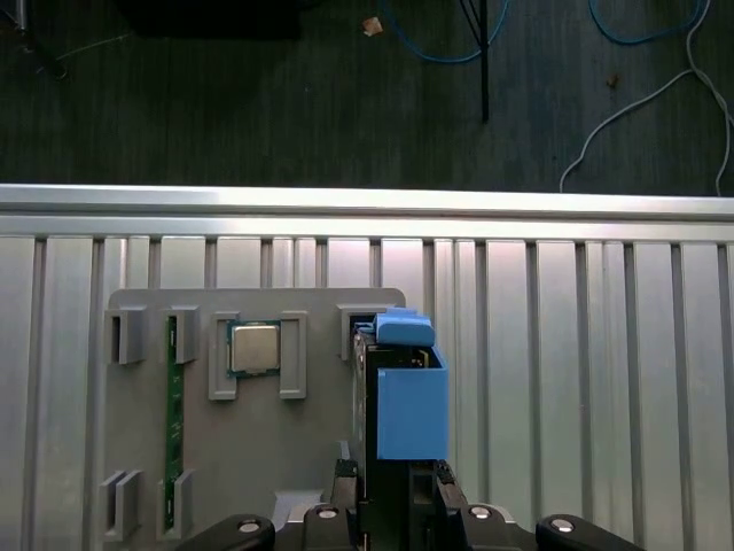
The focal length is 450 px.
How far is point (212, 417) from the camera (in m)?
0.309
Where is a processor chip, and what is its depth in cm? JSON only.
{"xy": [251, 349], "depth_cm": 30.4}
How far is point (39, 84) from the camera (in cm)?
112.7
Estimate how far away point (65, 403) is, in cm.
30.8
